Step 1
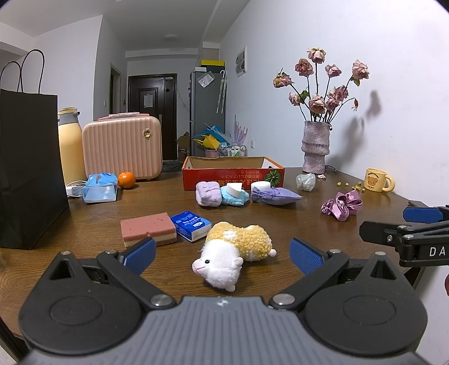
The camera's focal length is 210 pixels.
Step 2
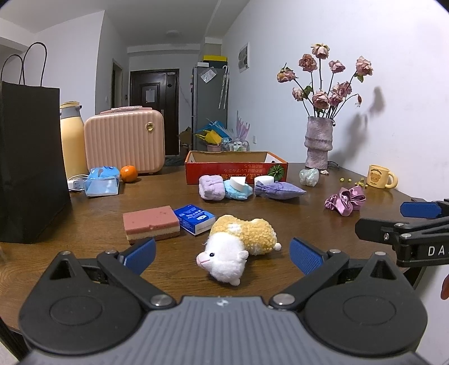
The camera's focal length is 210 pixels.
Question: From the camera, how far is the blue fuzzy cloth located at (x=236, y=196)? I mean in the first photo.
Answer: From the look of it, the blue fuzzy cloth located at (x=236, y=196) is 52.5 cm from the camera.

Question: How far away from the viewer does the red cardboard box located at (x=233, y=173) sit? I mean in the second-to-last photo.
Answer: The red cardboard box located at (x=233, y=173) sits 64.7 cm from the camera.

